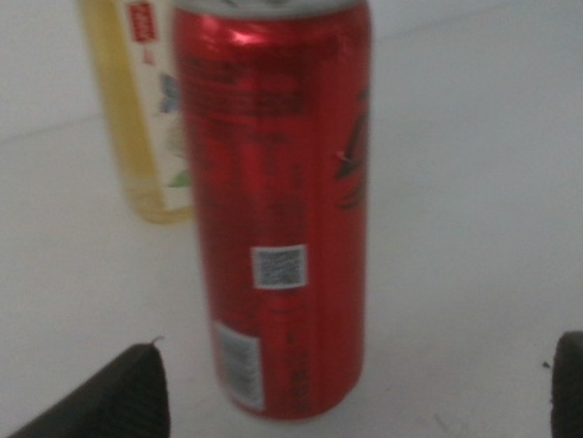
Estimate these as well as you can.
distance from camera to the spot at (494, 165) (inches):
15
the spot at (167, 87) observed depth (inches):
12
camera depth of the spot at (67, 280) (inches):
12
